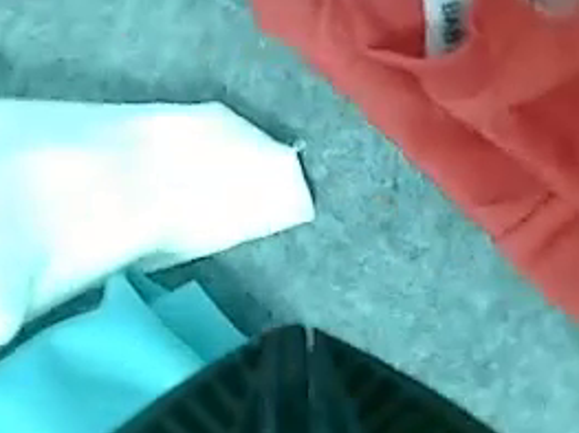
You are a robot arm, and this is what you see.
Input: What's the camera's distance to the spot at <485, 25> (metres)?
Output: about 0.200 metres
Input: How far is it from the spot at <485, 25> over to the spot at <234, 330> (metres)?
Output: about 0.090 metres
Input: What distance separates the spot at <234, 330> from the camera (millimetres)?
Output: about 232 millimetres
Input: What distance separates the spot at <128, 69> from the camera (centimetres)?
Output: about 24.1 centimetres
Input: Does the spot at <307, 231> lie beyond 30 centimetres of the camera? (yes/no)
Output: no
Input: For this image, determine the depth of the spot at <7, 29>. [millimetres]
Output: about 245 millimetres
